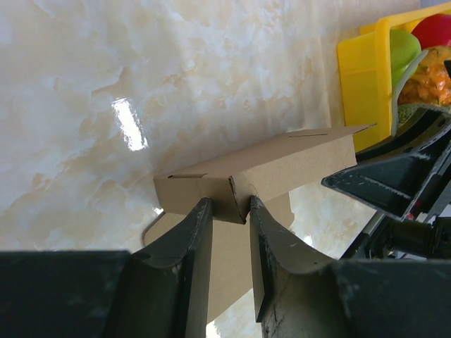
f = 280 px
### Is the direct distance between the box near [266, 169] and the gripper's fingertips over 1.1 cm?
yes

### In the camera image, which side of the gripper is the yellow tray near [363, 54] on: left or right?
right

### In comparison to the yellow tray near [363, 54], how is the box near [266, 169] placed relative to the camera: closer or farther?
closer

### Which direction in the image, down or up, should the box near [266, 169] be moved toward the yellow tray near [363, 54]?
up

